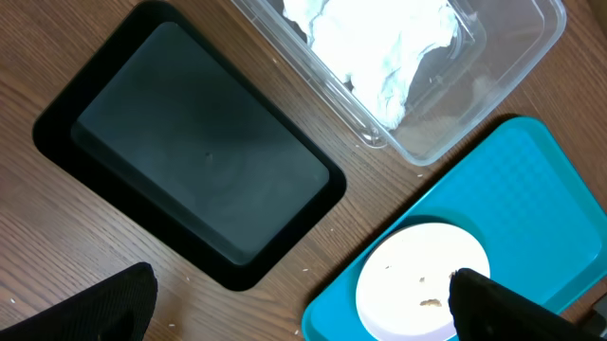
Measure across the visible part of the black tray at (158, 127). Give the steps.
Real size ≈ 29.5 cm
Opposite edges: (89, 62), (285, 252)
Apparent size = sqrt((285 - 89)^2 + (252 - 62)^2) = 273 px
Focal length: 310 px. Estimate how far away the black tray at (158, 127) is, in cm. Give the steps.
Distance from the camera = focal length * real size / apparent size = 310 * 29.5 / 273 = 33.5 cm
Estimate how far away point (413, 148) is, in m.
0.38
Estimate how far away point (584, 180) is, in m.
0.43
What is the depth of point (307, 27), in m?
0.32
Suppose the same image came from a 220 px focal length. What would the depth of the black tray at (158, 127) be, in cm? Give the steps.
Distance from the camera = focal length * real size / apparent size = 220 * 29.5 / 273 = 23.8 cm
